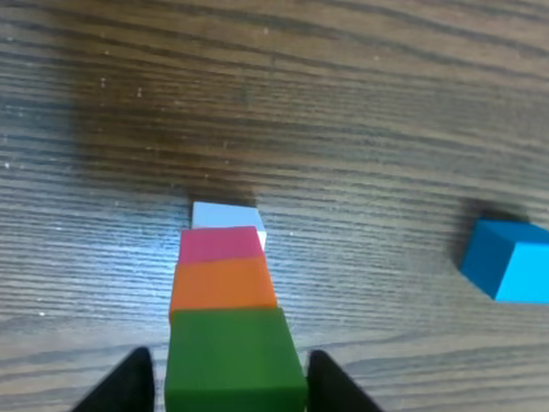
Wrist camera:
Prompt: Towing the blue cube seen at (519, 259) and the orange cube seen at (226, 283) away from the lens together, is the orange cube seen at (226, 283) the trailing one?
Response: Yes.

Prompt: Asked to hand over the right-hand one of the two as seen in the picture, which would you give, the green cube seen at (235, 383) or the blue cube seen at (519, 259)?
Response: The blue cube.

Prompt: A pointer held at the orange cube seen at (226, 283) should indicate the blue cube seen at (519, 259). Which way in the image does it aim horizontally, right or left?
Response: Right.

